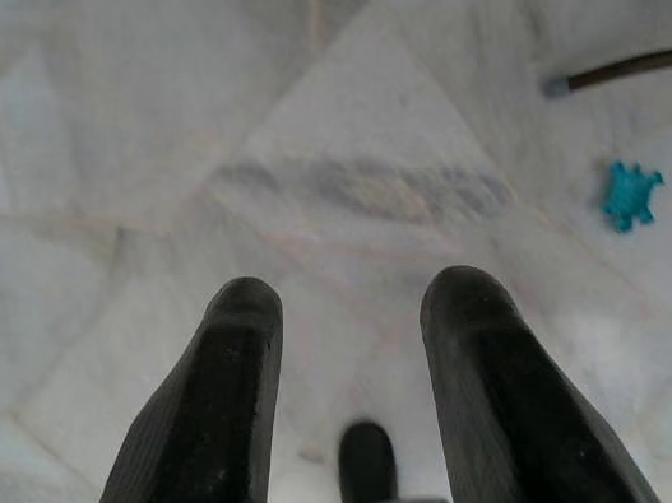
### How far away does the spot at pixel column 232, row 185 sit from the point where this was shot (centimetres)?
69.3 cm.

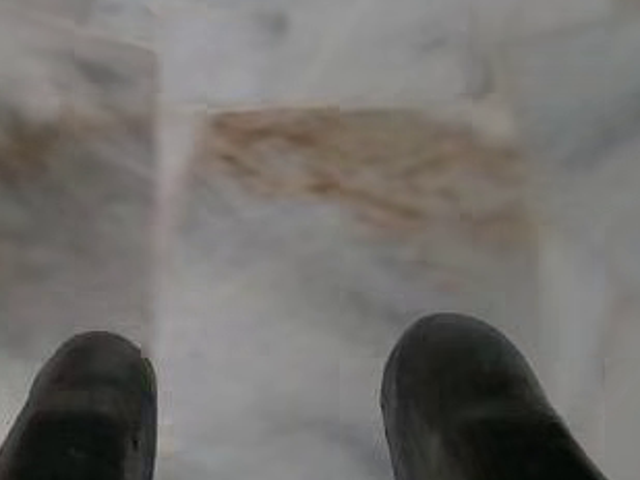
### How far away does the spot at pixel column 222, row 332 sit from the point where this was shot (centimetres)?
67.6 cm.

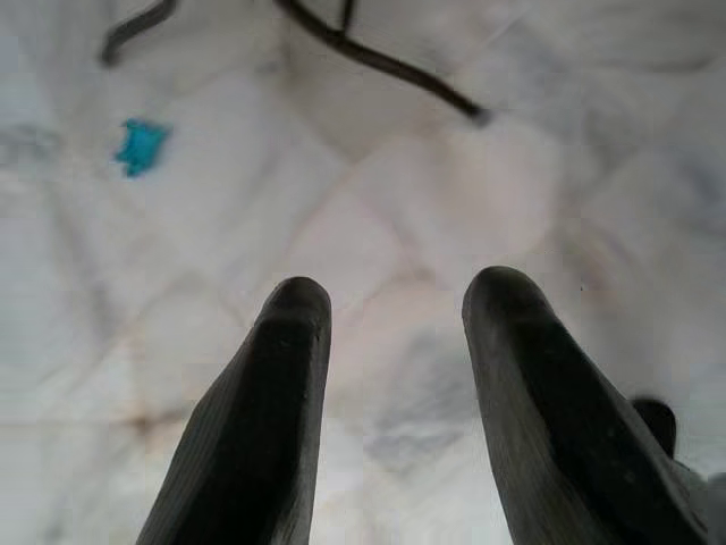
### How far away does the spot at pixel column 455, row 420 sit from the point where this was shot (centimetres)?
64.0 cm.

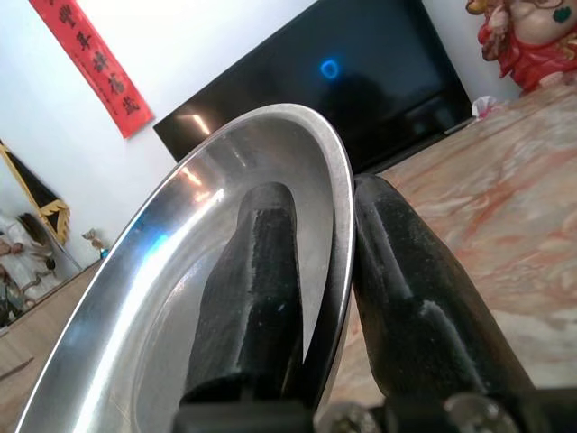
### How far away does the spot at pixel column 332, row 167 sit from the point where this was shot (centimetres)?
9.8 cm.

